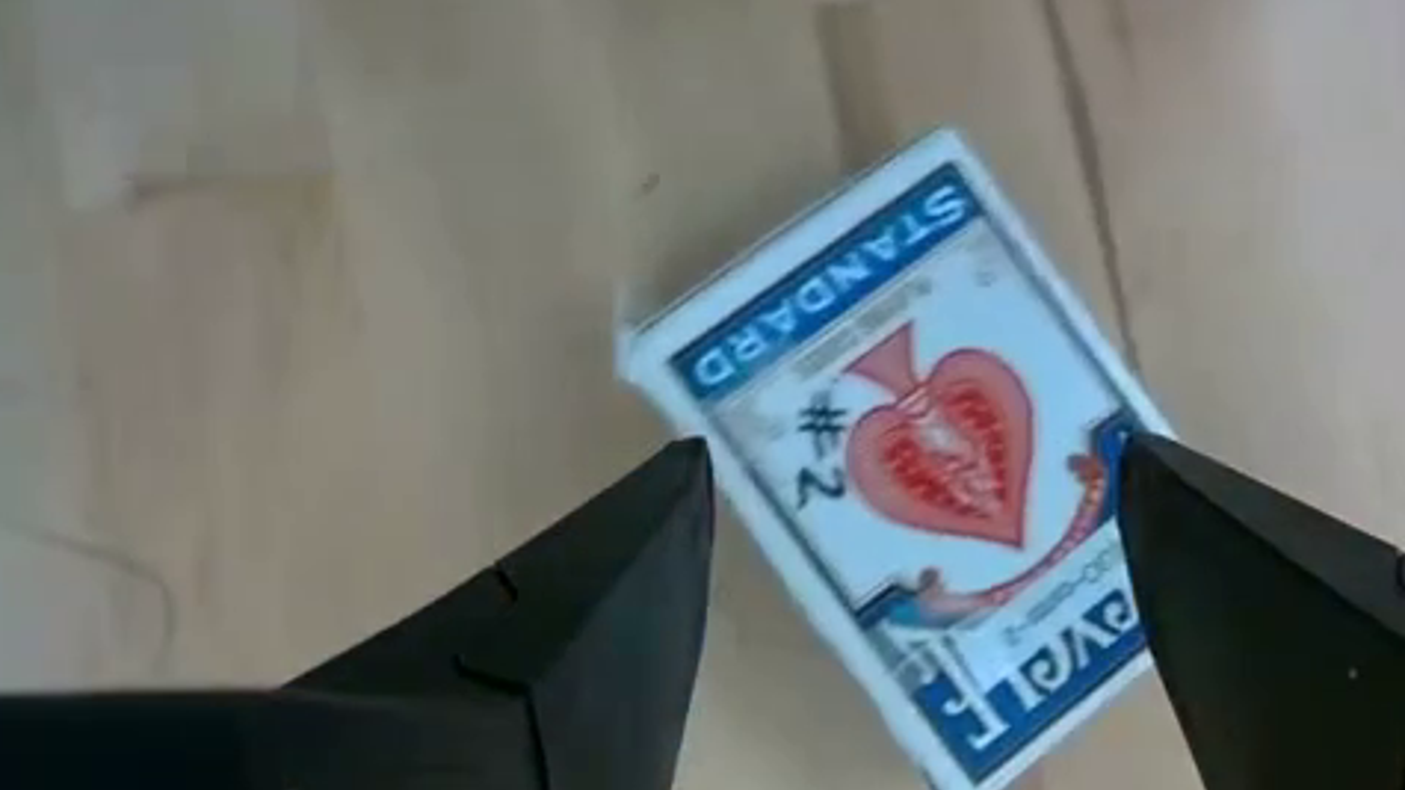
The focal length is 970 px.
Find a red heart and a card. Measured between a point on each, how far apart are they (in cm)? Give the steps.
Red heart: pixel (945, 442), depth ≈ 16.4 cm
Card: pixel (897, 380), depth ≈ 16.5 cm
Offset in the image plane ≈ 1.3 cm
Depth offset = 16.5 − 16.4 = 0.1 cm
Distance = √(offset in the image plane² + depth offset²) = √(1.3² + 0.1²) = 1.3 cm
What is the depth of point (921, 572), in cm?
16.3
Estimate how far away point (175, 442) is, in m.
0.166
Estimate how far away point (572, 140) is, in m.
0.176
